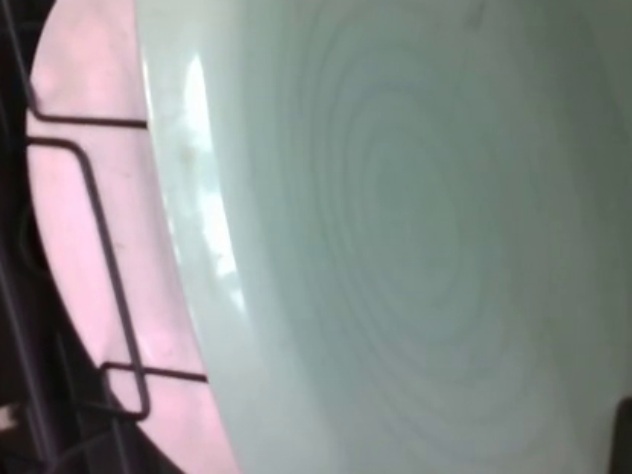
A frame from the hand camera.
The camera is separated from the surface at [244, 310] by 9.2 inches.
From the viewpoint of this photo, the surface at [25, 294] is 12.3 inches away.
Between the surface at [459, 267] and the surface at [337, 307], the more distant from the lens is the surface at [337, 307].
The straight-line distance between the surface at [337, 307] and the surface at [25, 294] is 5.4 inches.
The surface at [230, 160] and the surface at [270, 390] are 2.3 inches apart.
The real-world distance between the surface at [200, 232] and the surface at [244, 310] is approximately 0.9 inches.
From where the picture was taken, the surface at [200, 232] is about 9.2 inches away.
